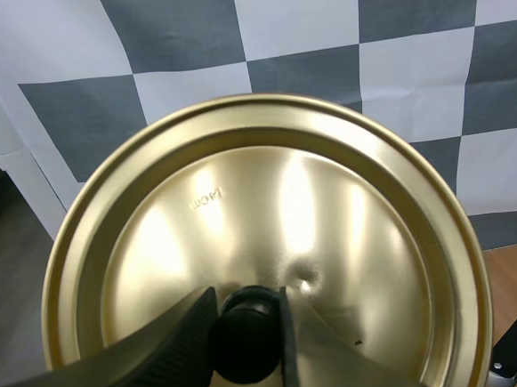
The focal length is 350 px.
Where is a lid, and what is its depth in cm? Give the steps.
Position in the image: (272, 191)
Edges: (67, 216), (486, 276)
Size in the image = sqrt((486 - 67)^2 + (276 - 216)^2) = 423 px
Physical size ≈ 17.3 cm
Depth = focal length * physical size / size in the image = 350 * 17.3 / 423 = 14.3 cm
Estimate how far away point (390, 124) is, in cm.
53.2
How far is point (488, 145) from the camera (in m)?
0.551
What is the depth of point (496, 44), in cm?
47.9
